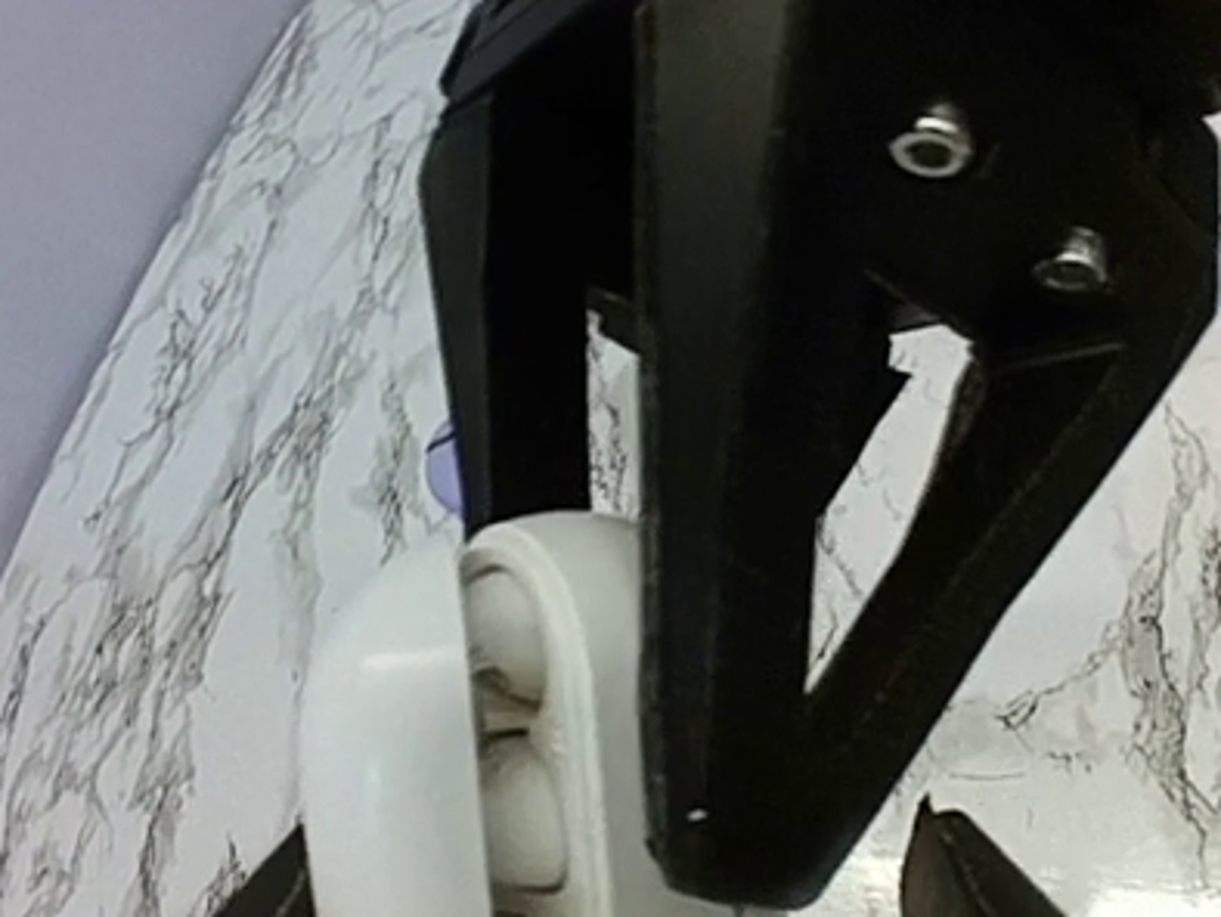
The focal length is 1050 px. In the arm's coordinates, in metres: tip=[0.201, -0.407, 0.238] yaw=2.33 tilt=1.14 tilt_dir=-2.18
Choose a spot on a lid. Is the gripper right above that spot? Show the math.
Lid: pixel (373, 807)
Where the gripper would land: (633, 872)
Error right in the image: about -0.007 m
Error up in the image: about 0.000 m
Image right, in the arm's axes = (cos(yaw), sin(yaw)) = (cos(2.33), sin(2.33)) = (-0.688, 0.725)
Image up, in the arm's axes = (-sin(yaw), cos(yaw)) = (-0.725, -0.688)
Move = error right * image right + error up * image up = -0.007 * (-0.688, 0.725) + 0.000 * (-0.725, -0.688) = (0.005, -0.005) m
New position = tip + move = (0.201, -0.407) + (0.005, -0.005) = (0.206, -0.412) m
Distance to move = sqrt(0.005^2 + (-0.005)^2) = 0.007 m
Lined up (within 0.02 m)? 0.007 < 0.02, so yes
